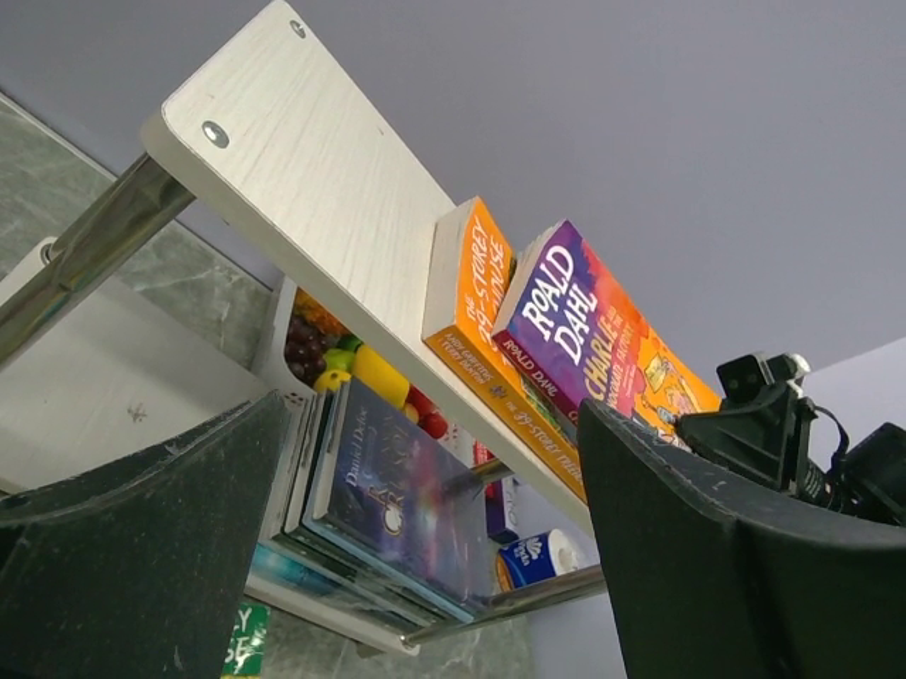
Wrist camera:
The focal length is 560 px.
How far forward of the tool tip is the orange Treehouse book at [473, 260], along the tool axis (centimetres)?
17.3 centimeters

Does the orange Treehouse book at [473, 260] appear on the left or right relative to the tool tip?
right

